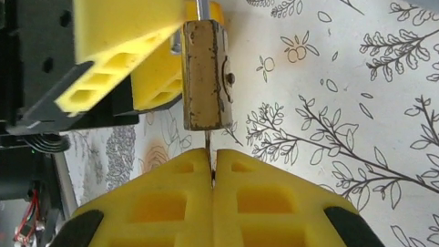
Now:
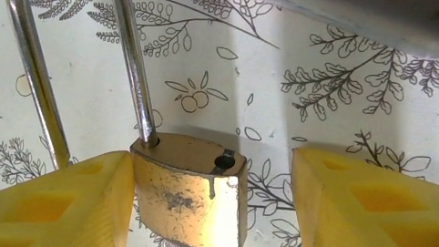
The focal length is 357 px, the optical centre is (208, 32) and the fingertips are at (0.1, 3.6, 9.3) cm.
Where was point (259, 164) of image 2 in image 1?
[332, 111]
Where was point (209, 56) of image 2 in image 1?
[311, 19]
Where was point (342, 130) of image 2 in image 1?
[405, 93]
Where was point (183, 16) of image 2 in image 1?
out of view
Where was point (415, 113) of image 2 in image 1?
out of view
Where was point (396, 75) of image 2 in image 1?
out of view
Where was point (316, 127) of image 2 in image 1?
[382, 87]
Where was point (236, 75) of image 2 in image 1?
[328, 35]
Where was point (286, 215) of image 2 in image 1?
[345, 160]
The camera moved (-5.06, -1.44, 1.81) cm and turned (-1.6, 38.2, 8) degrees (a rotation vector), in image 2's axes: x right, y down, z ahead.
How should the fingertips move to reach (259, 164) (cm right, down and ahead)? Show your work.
In image 1: (332, 111)
Lens distortion: small
Corrected for the turn = (332, 111) rotated by (1.6, -38.2, -8) degrees = (95, 99)
Shift in x = 95 − 259 = -164 px
Pixels from centre = 95 − 208 = -113 px
Depth = (focal length × move right − pixels from centre × move ahead) ÷ shift = (357 × (-5.06) − (-113) × 1.81) ÷ (-164) = (-1806.42 − (-204.53)) ÷ (-164) = -1601.89 ÷ (-164) = 9.8 cm
Right of the camera = (x − centre x) × depth ÷ focal length = (259 − 208) × 9.8 ÷ 357 = 1.4 cm
Down from the camera = (y − centre y) × depth ÷ focal length = (164 − 32) × 9.8 ÷ 357 = 3.6 cm
From the fingertips = (right, down, depth) − fingertips = (1.4, 3.6, 9.8) − (0.1, 3.6, 9.3) = (1.3, 0.0, 0.5) cm
Between the fingers? yes
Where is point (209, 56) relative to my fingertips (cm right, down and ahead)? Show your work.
In image 1: (311, 19)
Lens distortion: small
Corrected for the turn = (311, 19) rotated by (1.6, -38.2, -8) degrees = (60, 11)
Shift in x = 60 − 209 = -149 px
Pixels from centre = 60 − 208 = -148 px
Depth = (focal length × move right − pixels from centre × move ahead) ÷ shift = (357 × (-5.06) − (-148) × 1.81) ÷ (-149) = (-1806.42 − (-267.88)) ÷ (-149) = -1538.54 ÷ (-149) = 10.3 cm
Right of the camera = (x − centre x) × depth ÷ focal length = (209 − 208) × 10.3 ÷ 357 = 0.0 cm
Down from the camera = (y − centre y) × depth ÷ focal length = (56 − 32) × 10.3 ÷ 357 = 0.7 cm
From the fingertips = (right, down, depth) − fingertips = (0.0, 0.7, 10.3) − (0.1, 3.6, 9.3) = (-0.1, -2.9, 1.0) cm
Between the fingers? no
